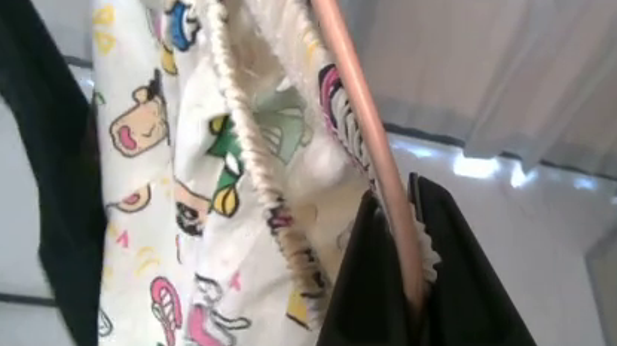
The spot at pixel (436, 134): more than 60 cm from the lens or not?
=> Yes
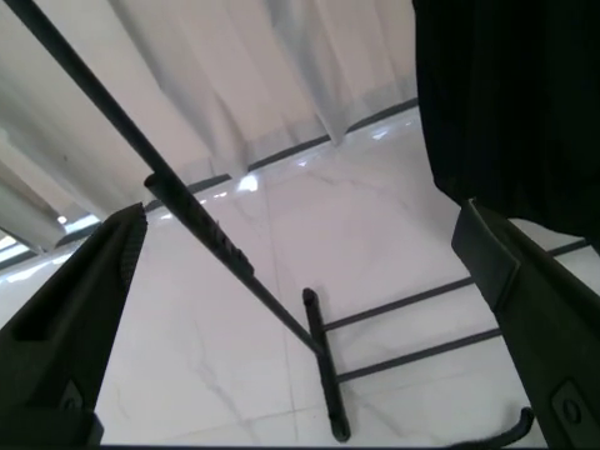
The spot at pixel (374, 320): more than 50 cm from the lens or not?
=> Yes
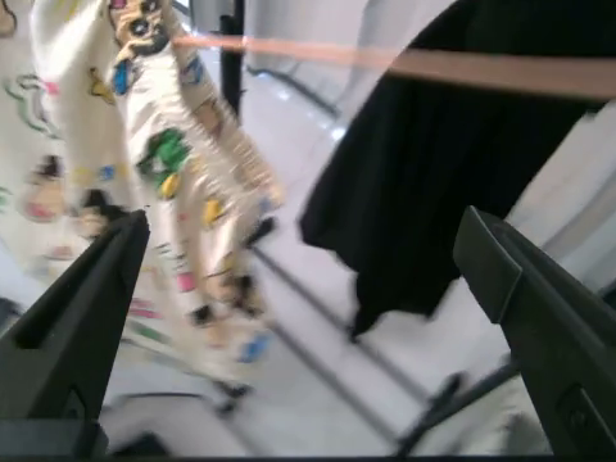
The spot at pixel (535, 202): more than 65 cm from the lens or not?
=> Yes
